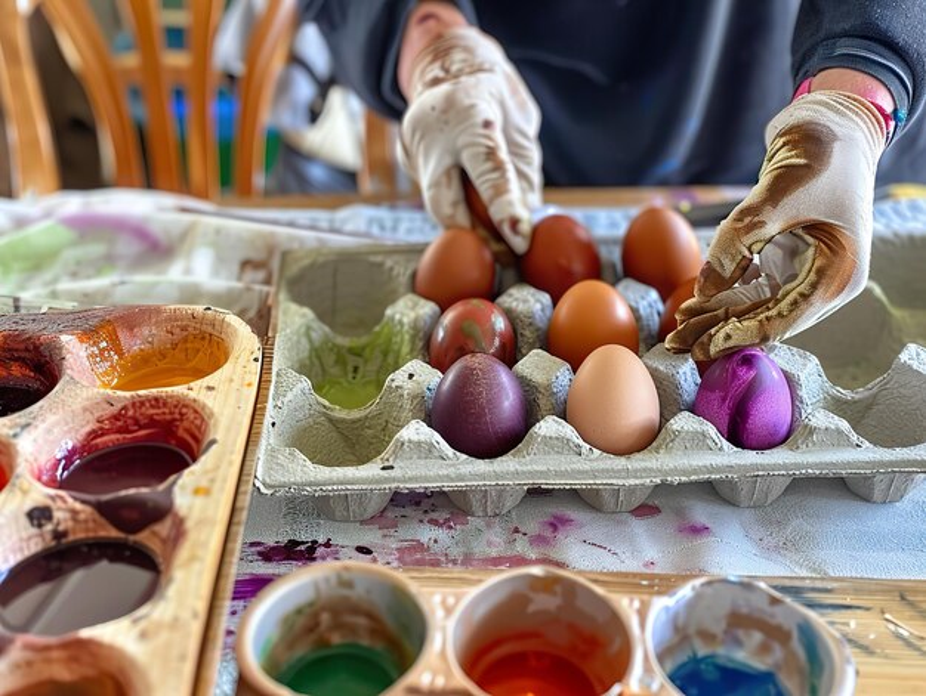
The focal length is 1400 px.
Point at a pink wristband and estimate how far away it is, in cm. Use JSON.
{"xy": [872, 102], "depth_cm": 74.1}
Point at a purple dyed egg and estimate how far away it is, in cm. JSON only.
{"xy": [746, 399], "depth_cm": 71.3}
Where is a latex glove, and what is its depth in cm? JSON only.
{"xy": [790, 231], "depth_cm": 73.1}
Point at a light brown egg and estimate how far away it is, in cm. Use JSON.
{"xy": [614, 402], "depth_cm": 70.6}
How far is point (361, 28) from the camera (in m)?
1.00
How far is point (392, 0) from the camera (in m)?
0.97
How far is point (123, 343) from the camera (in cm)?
67.8
